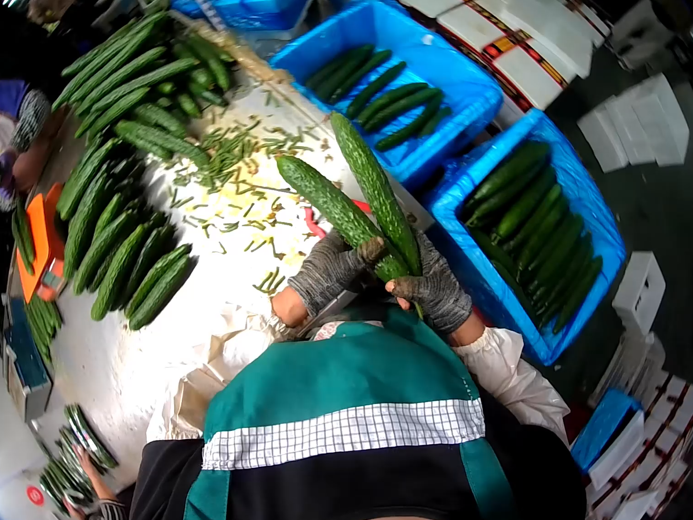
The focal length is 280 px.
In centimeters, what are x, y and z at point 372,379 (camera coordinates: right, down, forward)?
(2.0, 9.2, 20.2)

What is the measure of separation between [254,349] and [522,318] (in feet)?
1.581

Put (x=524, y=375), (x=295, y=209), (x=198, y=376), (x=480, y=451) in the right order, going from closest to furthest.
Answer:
(x=480, y=451) < (x=198, y=376) < (x=524, y=375) < (x=295, y=209)

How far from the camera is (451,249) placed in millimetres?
505

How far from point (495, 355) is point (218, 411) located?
30.6cm

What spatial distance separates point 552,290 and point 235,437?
0.656 metres

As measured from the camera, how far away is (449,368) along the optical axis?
0.224 meters

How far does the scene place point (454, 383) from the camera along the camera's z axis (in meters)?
0.208

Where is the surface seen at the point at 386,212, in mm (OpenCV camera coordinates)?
(47, -57, 329)

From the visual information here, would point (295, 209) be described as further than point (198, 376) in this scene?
Yes

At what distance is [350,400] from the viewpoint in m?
0.189

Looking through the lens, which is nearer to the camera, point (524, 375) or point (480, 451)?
point (480, 451)

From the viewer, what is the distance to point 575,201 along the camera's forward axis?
52.3 cm

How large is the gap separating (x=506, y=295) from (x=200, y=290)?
0.579 m

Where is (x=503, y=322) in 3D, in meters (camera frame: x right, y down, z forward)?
(0.329, 0.131, 0.512)

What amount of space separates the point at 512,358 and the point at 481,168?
34.6 centimetres

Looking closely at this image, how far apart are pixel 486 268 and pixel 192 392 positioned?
493mm

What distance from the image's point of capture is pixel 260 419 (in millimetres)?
179

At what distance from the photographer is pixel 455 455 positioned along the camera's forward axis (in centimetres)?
15.9

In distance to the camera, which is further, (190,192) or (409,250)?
(190,192)

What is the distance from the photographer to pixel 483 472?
0.139 meters

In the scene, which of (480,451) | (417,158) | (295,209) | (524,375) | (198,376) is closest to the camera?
(480,451)

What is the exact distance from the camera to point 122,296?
436 millimetres
